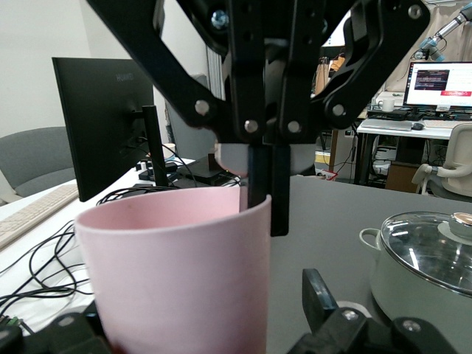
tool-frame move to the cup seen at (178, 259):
8 millimetres to the left, 45 millimetres up, 75 millimetres back
